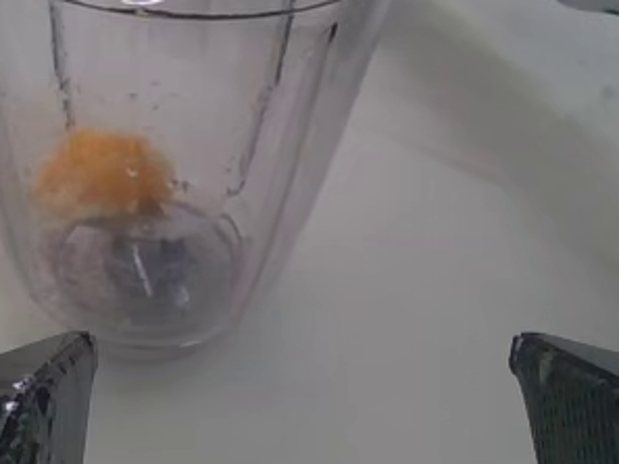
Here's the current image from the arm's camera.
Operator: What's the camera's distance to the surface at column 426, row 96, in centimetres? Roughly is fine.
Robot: Its depth is about 44 centimetres.
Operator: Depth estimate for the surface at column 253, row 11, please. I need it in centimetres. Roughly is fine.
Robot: Estimated at 16 centimetres.
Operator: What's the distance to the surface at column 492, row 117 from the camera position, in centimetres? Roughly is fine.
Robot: Estimated at 44 centimetres.
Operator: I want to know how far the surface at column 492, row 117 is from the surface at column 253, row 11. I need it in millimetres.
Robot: The distance is about 297 millimetres.
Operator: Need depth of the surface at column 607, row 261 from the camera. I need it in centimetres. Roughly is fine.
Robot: 38 centimetres, roughly.
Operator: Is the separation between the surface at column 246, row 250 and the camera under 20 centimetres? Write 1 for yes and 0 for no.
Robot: 0
